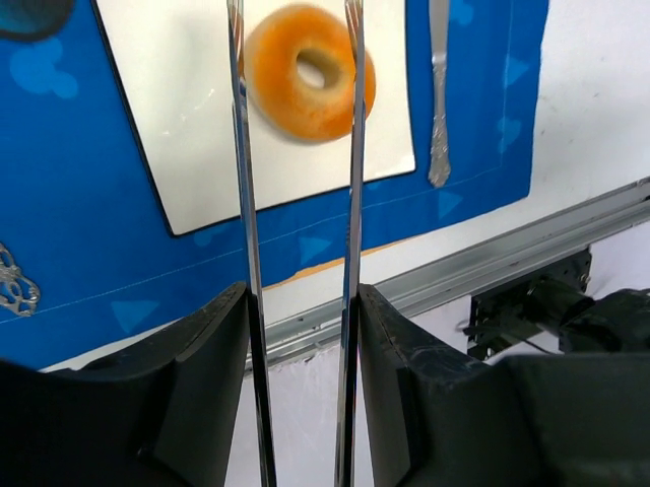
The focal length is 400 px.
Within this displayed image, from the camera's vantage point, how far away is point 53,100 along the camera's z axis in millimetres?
245

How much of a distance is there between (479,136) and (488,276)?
0.17m

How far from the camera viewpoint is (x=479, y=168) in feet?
1.33

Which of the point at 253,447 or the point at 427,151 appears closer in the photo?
the point at 427,151

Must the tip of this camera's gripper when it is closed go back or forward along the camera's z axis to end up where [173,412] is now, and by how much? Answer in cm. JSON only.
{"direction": "back", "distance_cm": 7.6}

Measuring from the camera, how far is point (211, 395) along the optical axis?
0.10 metres

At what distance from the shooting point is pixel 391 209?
1.244ft

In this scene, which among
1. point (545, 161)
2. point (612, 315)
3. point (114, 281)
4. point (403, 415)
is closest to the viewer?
point (403, 415)

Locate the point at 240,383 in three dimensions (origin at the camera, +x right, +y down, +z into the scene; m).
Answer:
(-0.026, 0.045, 0.133)

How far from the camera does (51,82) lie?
0.24m

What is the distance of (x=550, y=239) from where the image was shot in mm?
508

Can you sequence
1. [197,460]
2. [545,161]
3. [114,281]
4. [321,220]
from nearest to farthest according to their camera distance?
[197,460] < [114,281] < [321,220] < [545,161]

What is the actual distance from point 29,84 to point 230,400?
0.779 feet

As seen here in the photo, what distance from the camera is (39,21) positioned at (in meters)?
0.23

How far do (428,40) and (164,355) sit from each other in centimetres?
34.2

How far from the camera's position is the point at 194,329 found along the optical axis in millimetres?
98

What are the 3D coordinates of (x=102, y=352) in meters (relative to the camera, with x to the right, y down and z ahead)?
(-0.172, 0.084, 0.316)

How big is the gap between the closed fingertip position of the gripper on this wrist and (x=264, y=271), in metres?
0.20

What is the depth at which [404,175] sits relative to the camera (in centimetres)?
35.3

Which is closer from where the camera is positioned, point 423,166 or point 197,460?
point 197,460

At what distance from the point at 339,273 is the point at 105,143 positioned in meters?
0.22

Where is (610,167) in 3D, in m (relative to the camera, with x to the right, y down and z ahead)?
(0.370, -0.100, 0.497)

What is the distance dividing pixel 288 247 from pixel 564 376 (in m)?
0.32

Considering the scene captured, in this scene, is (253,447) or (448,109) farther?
(253,447)

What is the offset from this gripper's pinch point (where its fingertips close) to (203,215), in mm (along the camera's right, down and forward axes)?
(-80, -41, 150)

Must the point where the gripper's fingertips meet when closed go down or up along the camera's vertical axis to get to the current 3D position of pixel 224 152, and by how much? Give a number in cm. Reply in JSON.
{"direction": "up", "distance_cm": 8.6}

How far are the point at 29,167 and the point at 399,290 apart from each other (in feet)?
1.11
